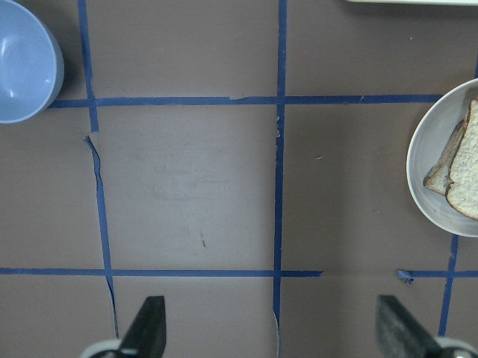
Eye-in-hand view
> If the robot moves its gripper to the left, does the gripper head away from the bread near (x=461, y=190)? True or false?
True
> left or right: which way must the plate near (x=434, y=130) shift to be centred horizontally in the frame?
Left
> The bread near (x=461, y=190) remains still. In the picture, must the plate near (x=434, y=130) travel down or up to get to it?
Down
